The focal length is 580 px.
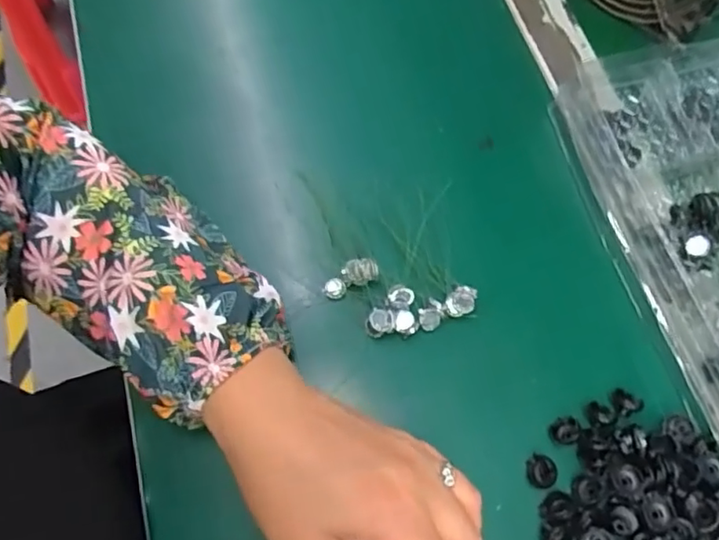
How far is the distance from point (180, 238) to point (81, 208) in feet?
0.154

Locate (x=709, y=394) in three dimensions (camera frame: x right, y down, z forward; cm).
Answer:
(19.0, 6.8, 31.6)

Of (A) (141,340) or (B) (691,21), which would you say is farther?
(B) (691,21)

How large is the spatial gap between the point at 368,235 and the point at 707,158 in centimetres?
21.2

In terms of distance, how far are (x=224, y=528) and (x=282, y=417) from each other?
11.4 cm

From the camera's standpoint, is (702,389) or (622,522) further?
(702,389)

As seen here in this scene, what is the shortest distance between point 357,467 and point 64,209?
0.590 ft

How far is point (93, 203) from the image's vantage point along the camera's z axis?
280 mm

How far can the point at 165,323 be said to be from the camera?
0.263m

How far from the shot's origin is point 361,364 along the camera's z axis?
329 mm

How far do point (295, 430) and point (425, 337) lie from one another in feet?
0.383

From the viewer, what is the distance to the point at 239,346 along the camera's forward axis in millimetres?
262

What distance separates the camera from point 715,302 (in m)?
0.322

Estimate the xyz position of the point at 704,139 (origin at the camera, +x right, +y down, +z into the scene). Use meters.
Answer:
(0.213, -0.081, 0.360)

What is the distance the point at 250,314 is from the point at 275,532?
97 mm

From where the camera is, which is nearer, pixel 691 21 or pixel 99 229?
pixel 99 229

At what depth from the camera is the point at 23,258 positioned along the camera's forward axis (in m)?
0.279

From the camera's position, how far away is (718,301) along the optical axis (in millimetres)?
322

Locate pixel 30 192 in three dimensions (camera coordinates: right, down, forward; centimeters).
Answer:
(-15.6, -3.7, 27.7)

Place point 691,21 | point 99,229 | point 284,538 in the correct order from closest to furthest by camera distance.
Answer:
point 284,538 < point 99,229 < point 691,21

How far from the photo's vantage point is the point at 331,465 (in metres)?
0.238

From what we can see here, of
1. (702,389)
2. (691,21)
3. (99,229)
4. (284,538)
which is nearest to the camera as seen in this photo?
(284,538)

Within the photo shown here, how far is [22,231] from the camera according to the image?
0.899ft
